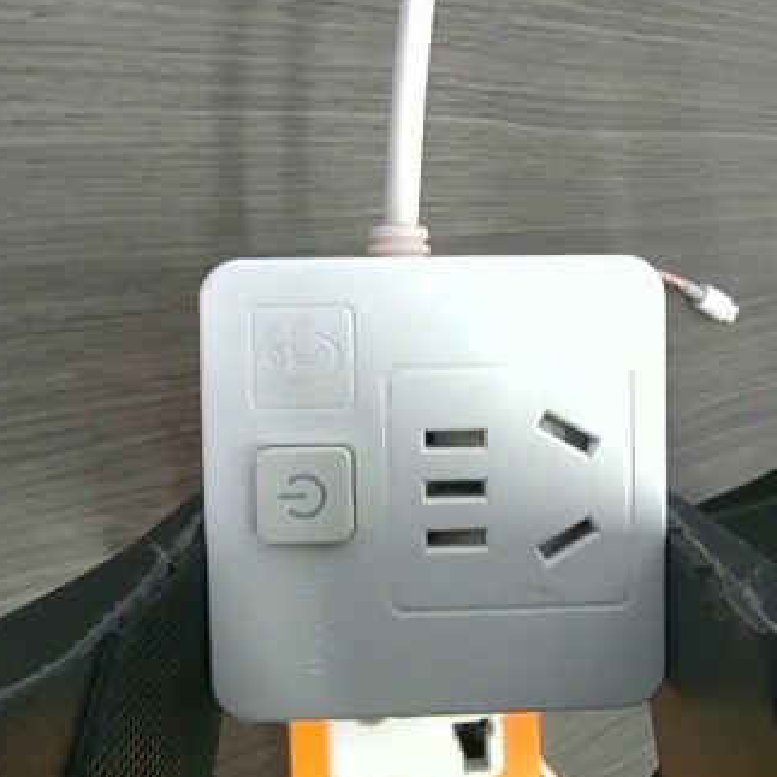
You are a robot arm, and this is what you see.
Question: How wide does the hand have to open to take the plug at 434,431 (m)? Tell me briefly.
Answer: The plug at 434,431 has a width of 0.057 m.

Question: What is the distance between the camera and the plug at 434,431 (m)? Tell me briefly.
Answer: From the viewpoint of this photo, the plug at 434,431 is 0.116 m away.

